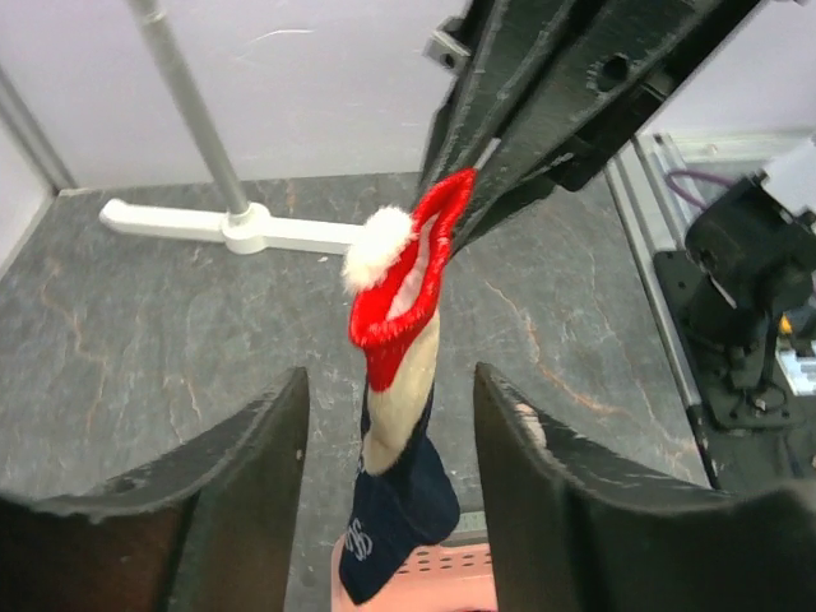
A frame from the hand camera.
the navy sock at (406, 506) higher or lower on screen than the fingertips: lower
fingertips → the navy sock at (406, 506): 6 cm
